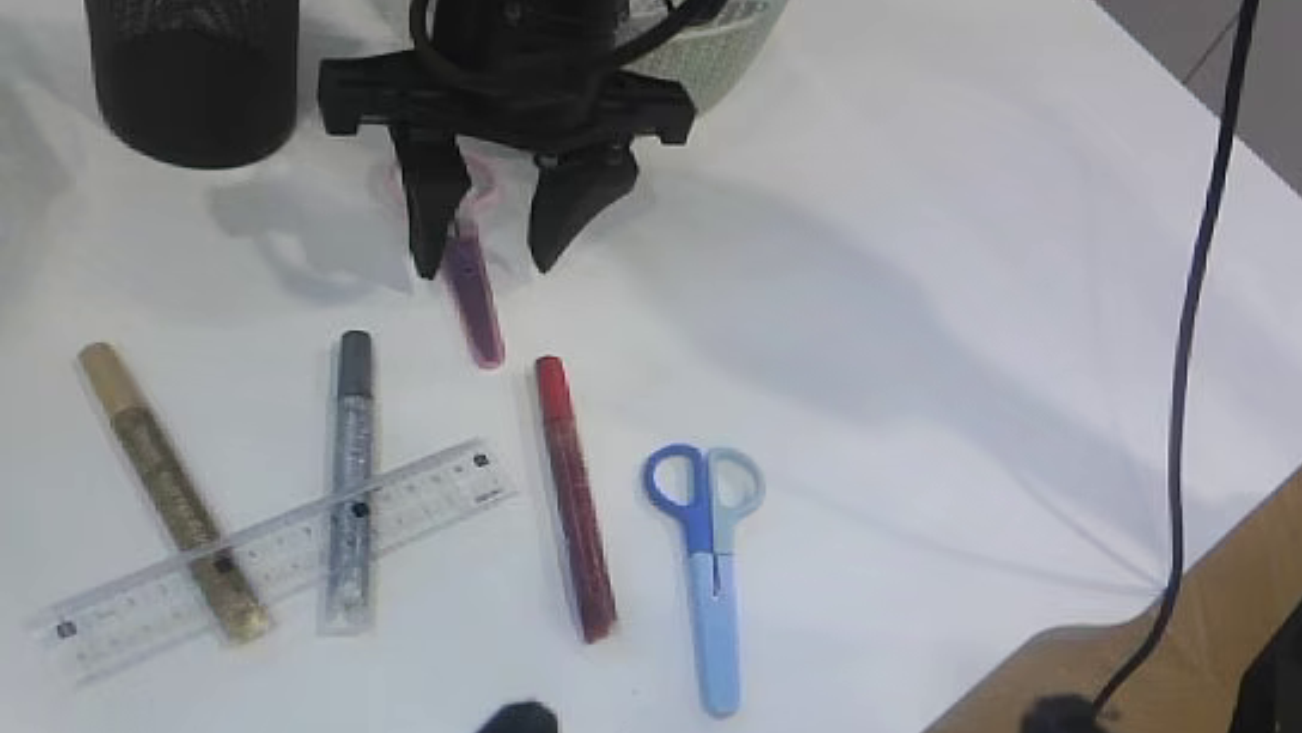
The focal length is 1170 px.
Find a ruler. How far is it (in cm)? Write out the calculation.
Location: (130, 619)
Endpoints: (260, 525), (288, 594)
Apparent size = √((288 - 260)² + (594 - 525)²) = 74 px
True size ≈ 2.7 cm
Distance from the camera = focal length · true size / apparent size = 1170 · 2.7 / 74 = 42.7 cm
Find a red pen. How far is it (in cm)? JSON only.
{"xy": [566, 461], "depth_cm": 47.9}
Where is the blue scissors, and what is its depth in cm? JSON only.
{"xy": [709, 521], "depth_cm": 49.0}
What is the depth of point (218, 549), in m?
0.41
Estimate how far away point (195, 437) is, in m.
0.44
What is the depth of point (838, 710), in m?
0.47
